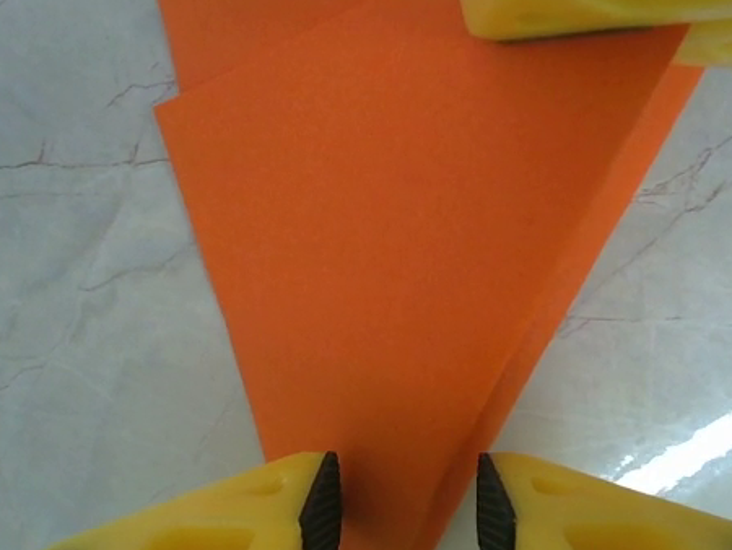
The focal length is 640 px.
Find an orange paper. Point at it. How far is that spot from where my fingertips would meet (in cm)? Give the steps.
Where the fingertips would meet: pixel (407, 486), depth ≈ 9.3 cm
Orange paper: pixel (405, 186), depth ≈ 9.4 cm
Ahead = object depth − fingertip depth = 9.4 − 9.3 = 0.1 cm
Right of the fingertips ≈ 0.0 cm
Down from the fingertips ≈ -4.4 cm
Straight-line distance = √(ahead² + right² + down²) = √(0.1² + 0.0² + (-4.4)²) = 4.4 cm
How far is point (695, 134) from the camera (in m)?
0.107
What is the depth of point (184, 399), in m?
0.101
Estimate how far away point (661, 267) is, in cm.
10.6
